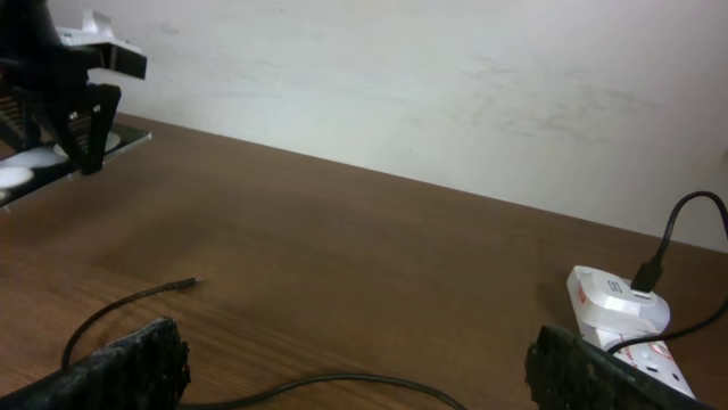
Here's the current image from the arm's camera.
Give the depth of the point at [614, 17] relative to the camera. The estimated depth of the point at [614, 17] from the camera is 0.463 m.
What is the depth value of the point at [588, 335]? Along the camera's viewing axis, the point at [588, 335] is 0.332 m out.
Tell me if the point at [215, 276] is farther away than the point at [513, 123]. Reply YES or NO. NO
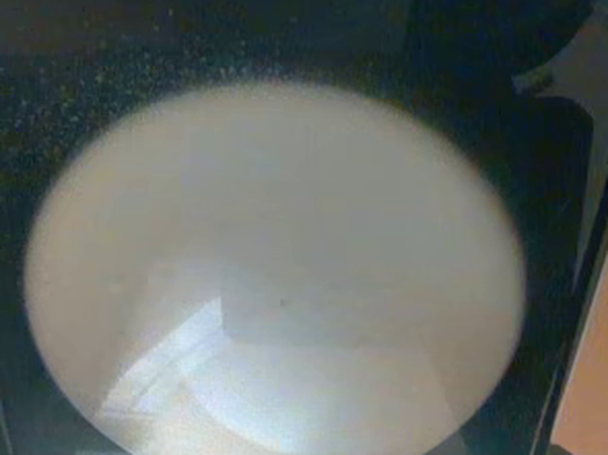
Give the depth of the point at [50, 287] relative to the camera. The estimated depth of the point at [50, 287] from the camera is 0.076 m.
What is the depth value of the point at [240, 429]? Along the camera's viewing axis, the point at [240, 429] is 0.086 m out.
Tell me if the point at [256, 9] is farther away than the point at [508, 437]. Reply YES or NO. NO
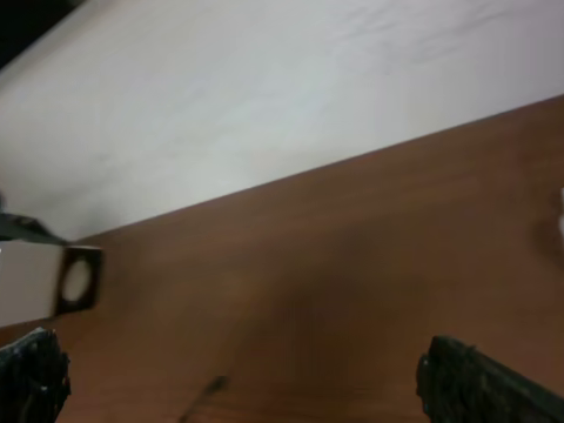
Give the depth of the point at [281, 82] relative to the camera. The estimated depth of the point at [281, 82] from the camera is 0.565 m.
What is the depth value of the point at [25, 133]? Along the camera's viewing axis, the point at [25, 133] is 0.720 m out.
Tell me if the point at [189, 334] is farther away than the point at [487, 390]. Reply YES or NO. YES
